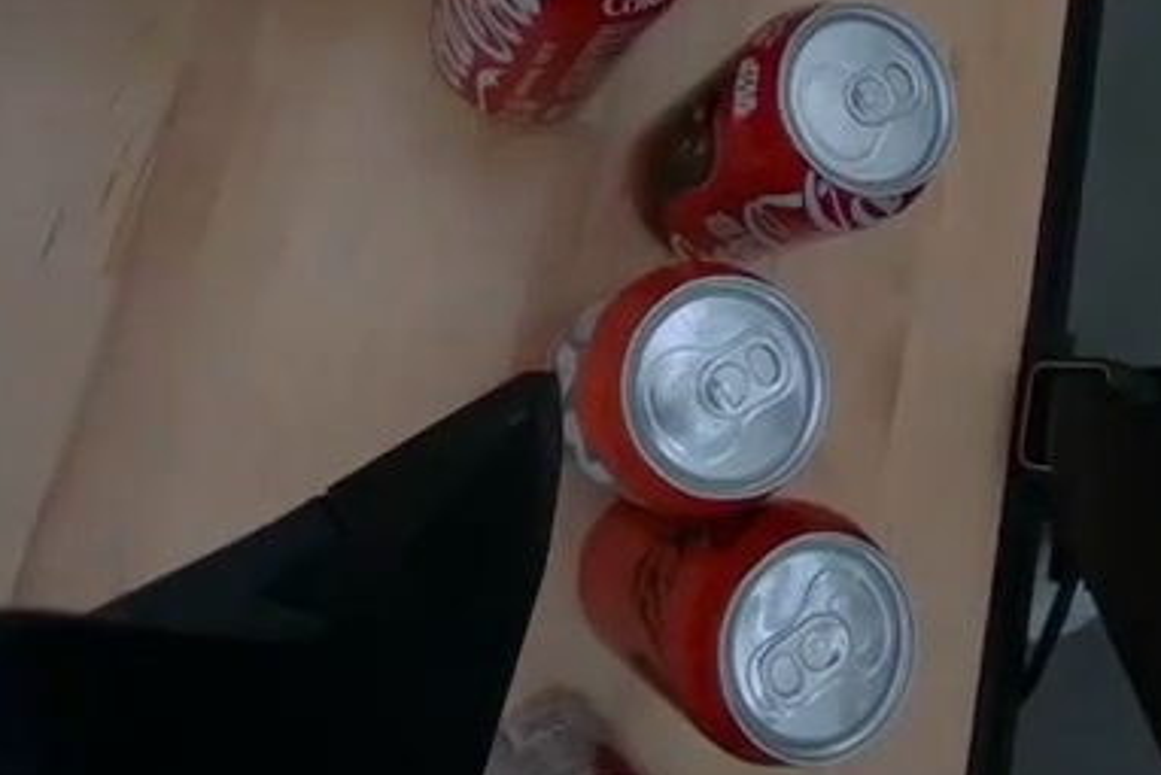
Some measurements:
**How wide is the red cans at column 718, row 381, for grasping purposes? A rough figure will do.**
7 cm

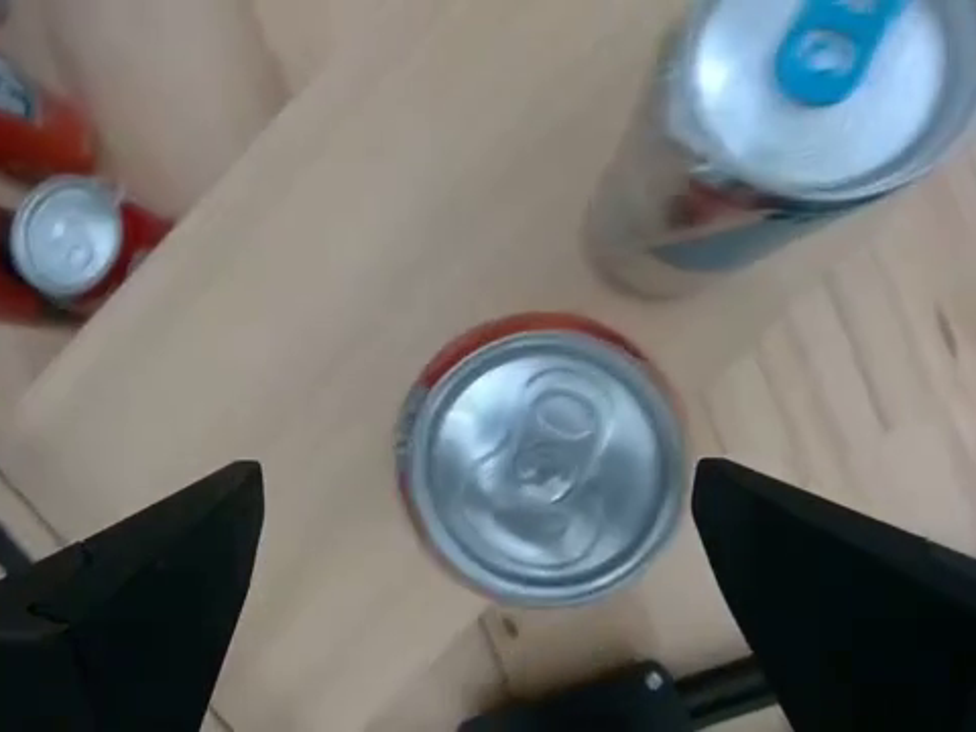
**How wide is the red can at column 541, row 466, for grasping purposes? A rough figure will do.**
6 cm

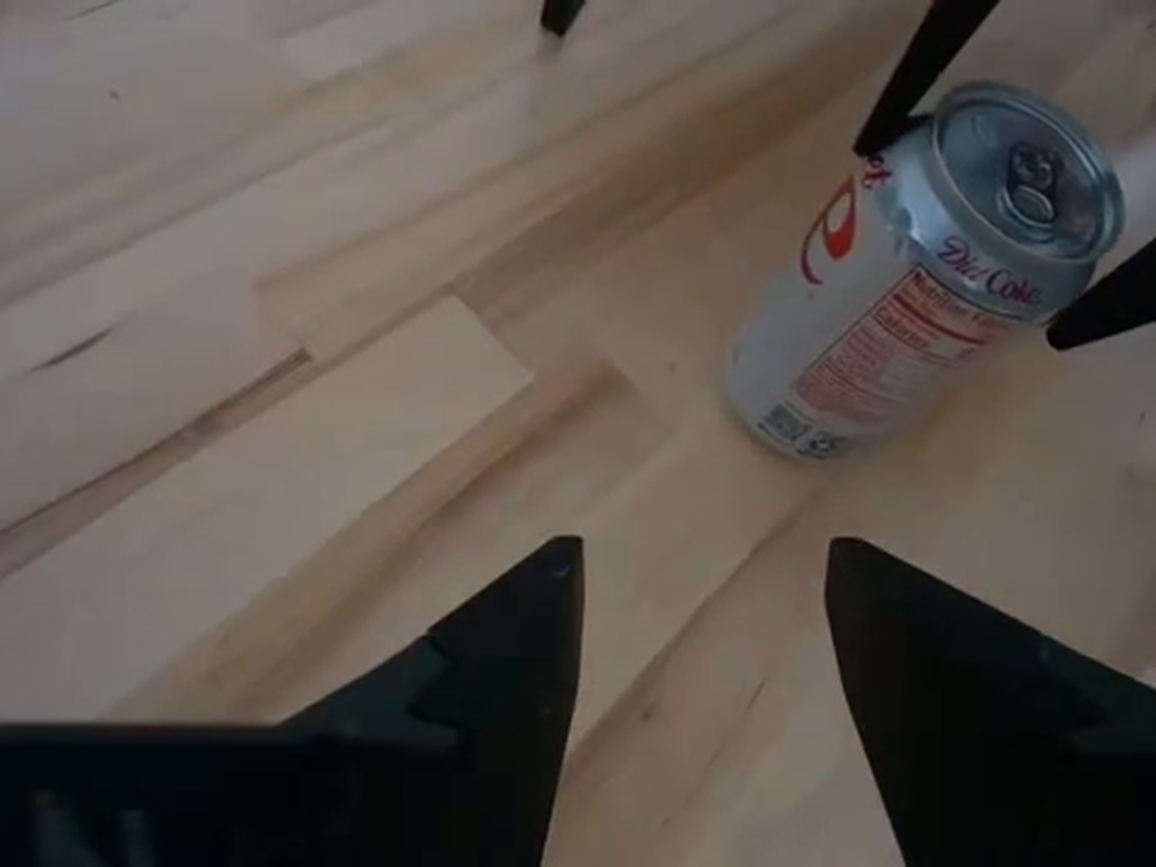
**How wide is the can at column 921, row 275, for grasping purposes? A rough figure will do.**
6 cm

